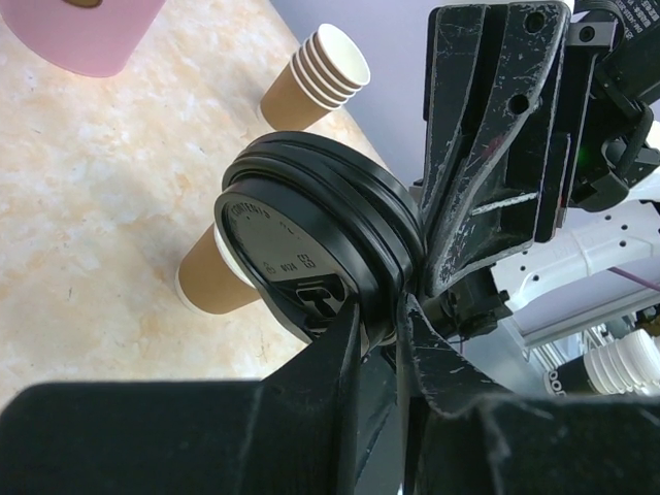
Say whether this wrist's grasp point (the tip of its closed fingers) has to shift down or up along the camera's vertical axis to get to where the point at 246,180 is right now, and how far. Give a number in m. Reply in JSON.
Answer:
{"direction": "up", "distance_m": 0.040}

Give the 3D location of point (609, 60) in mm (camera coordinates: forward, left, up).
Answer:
(222, -150, 101)

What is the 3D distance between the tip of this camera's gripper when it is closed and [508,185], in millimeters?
91

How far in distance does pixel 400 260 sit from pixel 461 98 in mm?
82

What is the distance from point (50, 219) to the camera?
1.209ft

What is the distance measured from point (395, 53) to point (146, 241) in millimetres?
590

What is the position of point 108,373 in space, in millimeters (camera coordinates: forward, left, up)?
(345, 161, -93)

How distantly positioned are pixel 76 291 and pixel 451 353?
0.340 m

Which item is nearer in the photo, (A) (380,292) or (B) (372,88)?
(A) (380,292)

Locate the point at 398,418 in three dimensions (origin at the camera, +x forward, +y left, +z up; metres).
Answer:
(0.520, -0.082, -0.202)

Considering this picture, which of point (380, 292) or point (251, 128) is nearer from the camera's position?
point (380, 292)

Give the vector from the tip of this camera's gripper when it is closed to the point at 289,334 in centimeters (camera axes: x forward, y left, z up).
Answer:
(33.0, 5.8, -7.3)

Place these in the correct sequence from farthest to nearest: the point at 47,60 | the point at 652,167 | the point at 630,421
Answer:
the point at 47,60, the point at 652,167, the point at 630,421

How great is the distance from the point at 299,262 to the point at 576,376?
2.864 feet

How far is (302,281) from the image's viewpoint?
15.5cm

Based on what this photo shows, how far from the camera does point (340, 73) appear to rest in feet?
1.730

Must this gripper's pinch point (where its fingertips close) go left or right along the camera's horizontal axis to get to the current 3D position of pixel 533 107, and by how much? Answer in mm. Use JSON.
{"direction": "right", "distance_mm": 67}

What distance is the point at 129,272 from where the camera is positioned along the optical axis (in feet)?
1.285

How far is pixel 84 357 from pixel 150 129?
244 millimetres

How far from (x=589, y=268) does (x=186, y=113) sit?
1.633 feet

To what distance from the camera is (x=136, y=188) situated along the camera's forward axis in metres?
0.435

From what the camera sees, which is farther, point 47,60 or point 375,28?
point 375,28

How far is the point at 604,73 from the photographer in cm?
22.7

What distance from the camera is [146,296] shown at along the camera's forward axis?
0.393 m

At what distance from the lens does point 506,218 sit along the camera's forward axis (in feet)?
0.643

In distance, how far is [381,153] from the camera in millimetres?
890

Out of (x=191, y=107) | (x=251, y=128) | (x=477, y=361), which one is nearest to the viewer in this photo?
(x=477, y=361)
